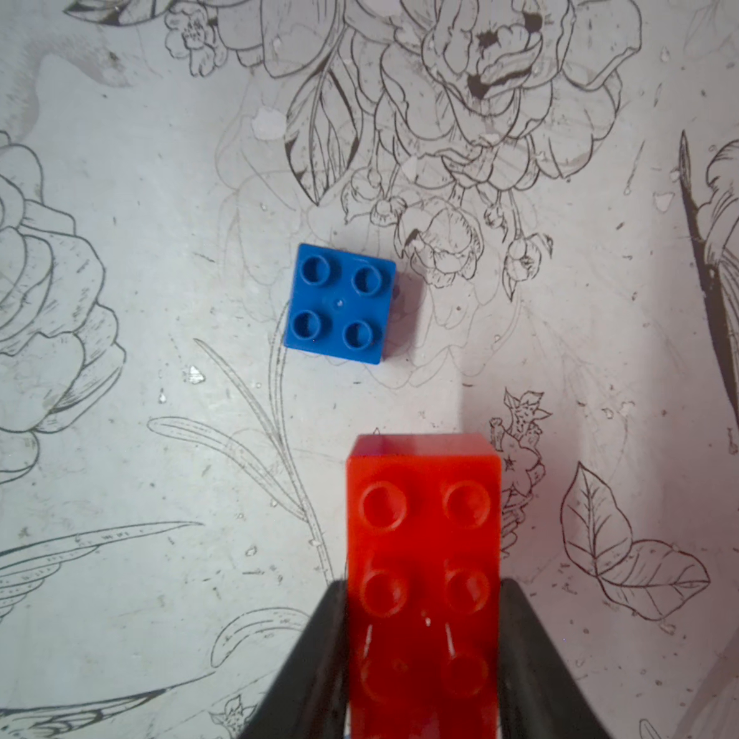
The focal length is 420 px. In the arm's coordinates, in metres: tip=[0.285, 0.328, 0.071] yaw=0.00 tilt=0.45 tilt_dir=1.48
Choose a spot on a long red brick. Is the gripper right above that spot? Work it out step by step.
Long red brick: at (423, 517)
Where the gripper would land: (426, 605)
Gap right in the picture ~ -0.001 m
Gap up in the picture ~ 0.023 m
Picture right, in the arm's axes = (cos(yaw), sin(yaw)) = (cos(0.00), sin(0.00)) = (1.000, 0.000)
Picture up, in the arm's axes = (-sin(yaw), cos(yaw)) = (0.000, 1.000)
Move = gap right * picture right + gap up * picture up = -0.001 * (1.000, 0.000) + 0.023 * (0.000, 1.000) = (-0.001, 0.023) m
New position = tip + move = (0.285, 0.328) + (-0.001, 0.023) = (0.284, 0.351) m
Length of the move = sqrt((-0.001)**2 + 0.023**2) = 0.023 m
Lined up (within 0.02 m)? 0.023 >= 0.02, so no
